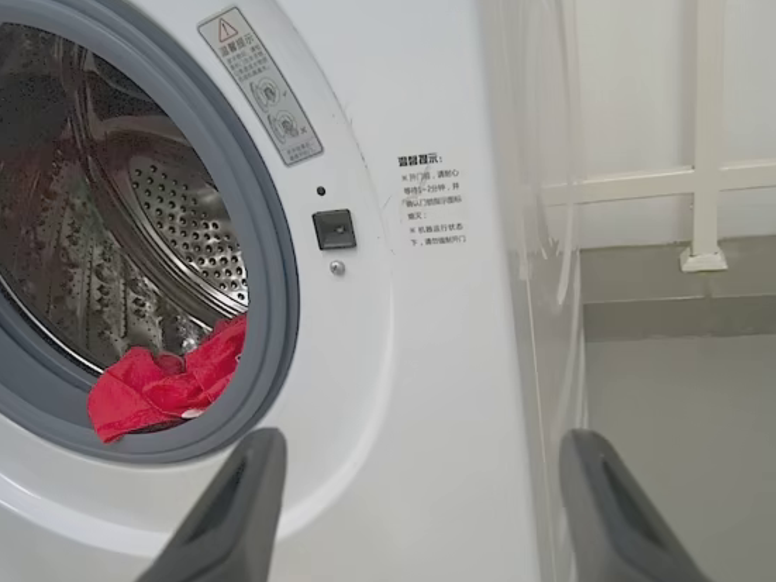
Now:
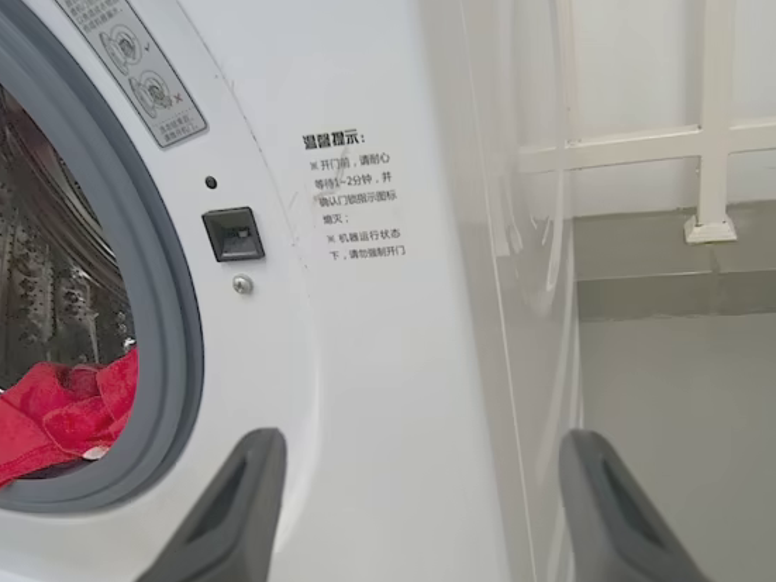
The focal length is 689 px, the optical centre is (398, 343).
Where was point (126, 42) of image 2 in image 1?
[269, 90]
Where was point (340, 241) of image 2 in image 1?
[418, 232]
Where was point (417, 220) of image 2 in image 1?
[475, 217]
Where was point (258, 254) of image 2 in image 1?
[351, 244]
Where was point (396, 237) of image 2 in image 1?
[459, 229]
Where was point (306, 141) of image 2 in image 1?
[400, 160]
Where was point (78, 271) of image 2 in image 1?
[143, 280]
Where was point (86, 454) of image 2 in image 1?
[183, 414]
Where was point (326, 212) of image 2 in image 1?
[410, 211]
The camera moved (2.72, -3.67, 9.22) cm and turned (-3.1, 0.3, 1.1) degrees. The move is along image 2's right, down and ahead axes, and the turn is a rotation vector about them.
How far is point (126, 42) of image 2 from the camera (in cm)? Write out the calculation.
Match in image 1: (269, 90)
Lens distortion: small
With the camera's turn undone = (269, 90) rotated by (3.1, -0.3, -1.1) degrees = (257, 49)
Disparity in x = 257 - 126 = 131 px
Pixels from centre = 257 - 398 = -141 px
Depth = (focal length * move right - pixels from centre * move ahead) / disparity = (689 * 2.72 - (-141) * 9.22) / 131 = (1874.08 - (-1300.02)) / 131 = 3174.1 / 131 = 24.2 cm
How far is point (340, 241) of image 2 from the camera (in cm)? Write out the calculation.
Match in image 1: (418, 232)
Lens distortion: small
With the camera's turn undone = (418, 232) rotated by (3.1, -0.3, -1.1) degrees = (412, 193)
Disparity in x = 412 - 340 = 72 px
Pixels from centre = 412 - 398 = 14 px
Depth = (focal length * move right - pixels from centre * move ahead) / disparity = (689 * 2.72 - 14 * 9.22) / 72 = (1874.08 - 129.08) / 72 = 1745 / 72 = 24.2 cm
